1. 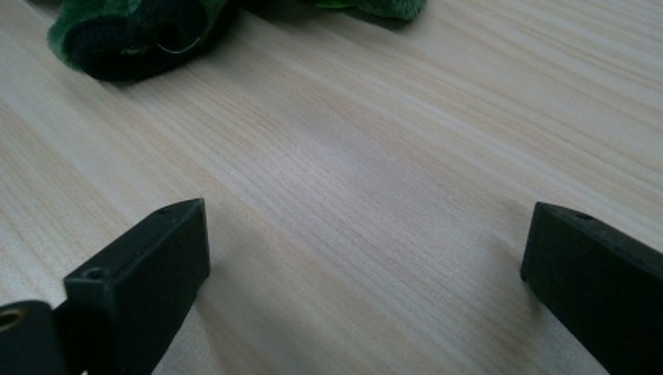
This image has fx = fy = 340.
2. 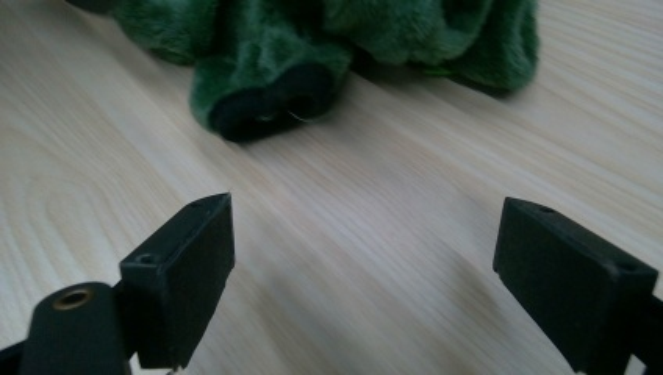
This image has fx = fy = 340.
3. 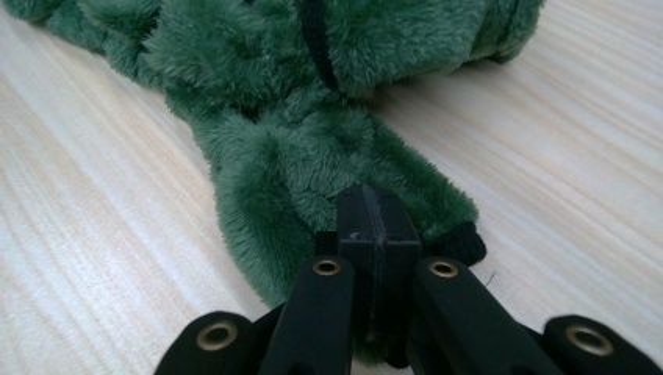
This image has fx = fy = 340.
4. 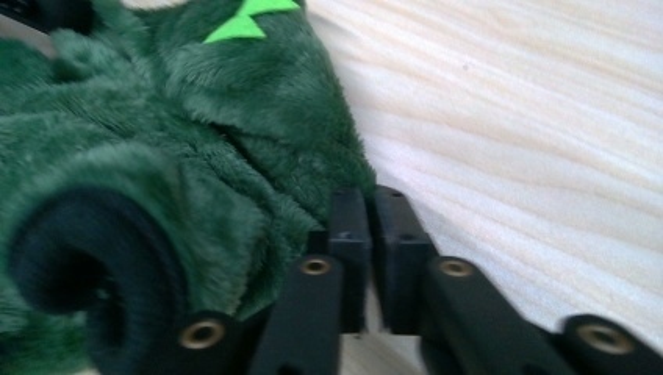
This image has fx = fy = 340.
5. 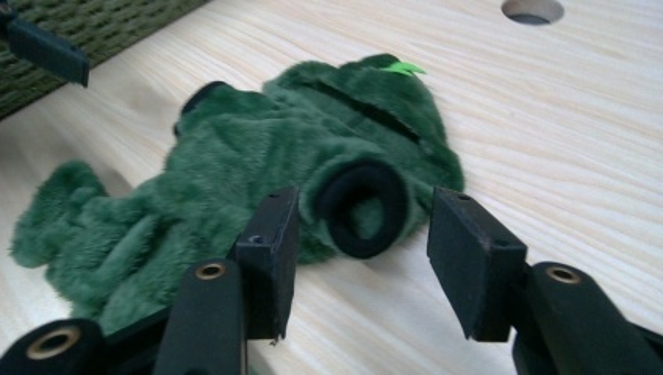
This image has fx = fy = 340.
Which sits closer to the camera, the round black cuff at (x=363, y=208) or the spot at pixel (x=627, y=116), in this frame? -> round black cuff at (x=363, y=208)
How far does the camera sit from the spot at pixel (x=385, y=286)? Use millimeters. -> 175
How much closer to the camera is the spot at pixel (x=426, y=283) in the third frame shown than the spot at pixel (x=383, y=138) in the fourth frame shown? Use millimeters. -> 68
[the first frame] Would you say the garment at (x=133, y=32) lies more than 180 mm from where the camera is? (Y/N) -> N
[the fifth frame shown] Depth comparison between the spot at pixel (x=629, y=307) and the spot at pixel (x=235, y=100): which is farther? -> spot at pixel (x=235, y=100)
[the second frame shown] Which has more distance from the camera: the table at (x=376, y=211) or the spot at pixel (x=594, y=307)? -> table at (x=376, y=211)
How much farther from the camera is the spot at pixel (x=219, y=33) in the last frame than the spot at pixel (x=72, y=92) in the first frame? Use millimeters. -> 193
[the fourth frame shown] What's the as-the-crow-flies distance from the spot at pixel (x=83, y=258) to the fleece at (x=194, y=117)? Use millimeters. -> 47
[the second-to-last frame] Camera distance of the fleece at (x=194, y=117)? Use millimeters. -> 102
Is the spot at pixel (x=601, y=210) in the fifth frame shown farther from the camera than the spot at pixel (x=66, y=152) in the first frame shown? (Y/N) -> Y
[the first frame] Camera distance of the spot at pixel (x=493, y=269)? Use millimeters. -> 100
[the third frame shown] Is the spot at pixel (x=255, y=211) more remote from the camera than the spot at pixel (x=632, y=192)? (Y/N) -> N
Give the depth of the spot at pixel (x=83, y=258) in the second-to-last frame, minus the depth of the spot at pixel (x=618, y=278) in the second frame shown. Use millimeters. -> 22
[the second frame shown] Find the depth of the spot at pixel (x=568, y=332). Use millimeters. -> 68
